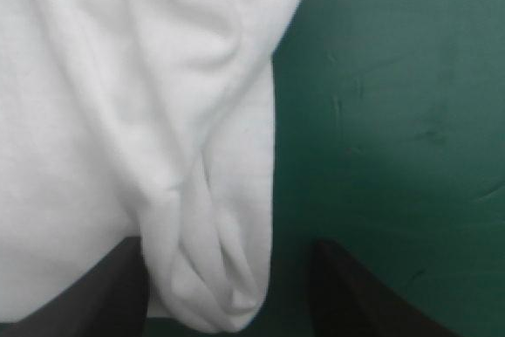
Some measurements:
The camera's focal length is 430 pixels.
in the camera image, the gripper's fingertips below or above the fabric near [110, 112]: below
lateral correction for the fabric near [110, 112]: left
